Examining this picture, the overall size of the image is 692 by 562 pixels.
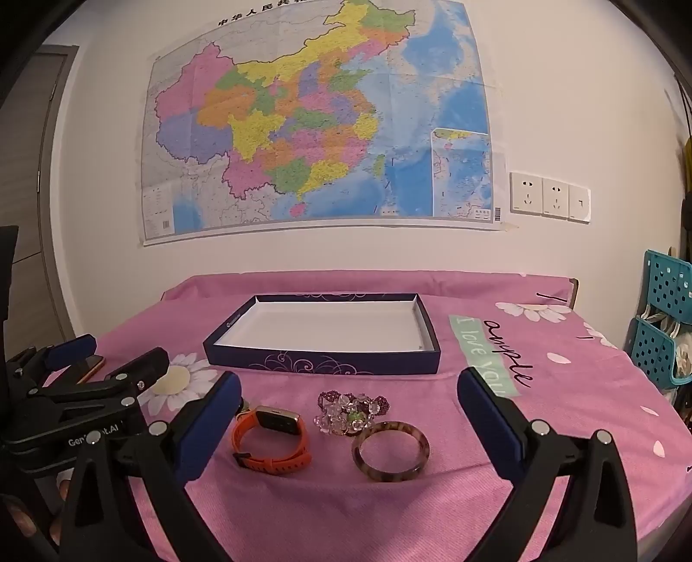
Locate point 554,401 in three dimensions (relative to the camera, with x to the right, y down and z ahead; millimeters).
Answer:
(224, 111, 206)

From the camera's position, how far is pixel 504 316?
40.6 cm

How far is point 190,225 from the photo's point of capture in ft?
1.874

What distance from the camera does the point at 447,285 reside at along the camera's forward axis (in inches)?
20.48

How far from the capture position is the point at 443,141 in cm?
44.2

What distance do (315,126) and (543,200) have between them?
521 millimetres

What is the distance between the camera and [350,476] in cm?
17.2

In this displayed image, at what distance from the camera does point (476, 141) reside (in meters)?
0.430

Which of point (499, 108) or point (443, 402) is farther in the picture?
point (499, 108)

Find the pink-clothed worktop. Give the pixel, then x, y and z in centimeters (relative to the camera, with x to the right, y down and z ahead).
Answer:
(562, 411), at (22.3, 11.7, 18.9)

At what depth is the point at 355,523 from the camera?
0.130 meters

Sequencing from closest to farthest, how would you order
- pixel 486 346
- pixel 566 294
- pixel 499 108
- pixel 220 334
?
pixel 486 346
pixel 220 334
pixel 499 108
pixel 566 294

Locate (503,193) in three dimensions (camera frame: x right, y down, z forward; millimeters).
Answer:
(329, -225, 460)

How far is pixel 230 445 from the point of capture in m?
0.196

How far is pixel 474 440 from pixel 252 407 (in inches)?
8.60

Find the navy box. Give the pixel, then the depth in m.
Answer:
(322, 363), 0.298 m

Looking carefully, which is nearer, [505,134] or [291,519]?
[291,519]

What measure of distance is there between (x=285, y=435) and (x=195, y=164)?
0.633 m

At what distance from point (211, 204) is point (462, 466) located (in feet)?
2.197
